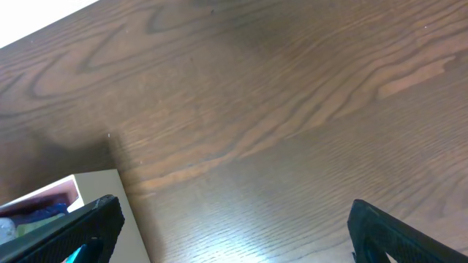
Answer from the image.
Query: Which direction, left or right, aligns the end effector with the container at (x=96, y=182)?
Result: Left.
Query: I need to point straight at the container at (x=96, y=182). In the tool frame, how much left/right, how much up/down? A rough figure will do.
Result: Left by 7 inches, down by 5 inches.
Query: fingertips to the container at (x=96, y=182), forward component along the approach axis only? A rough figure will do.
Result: 8 inches.
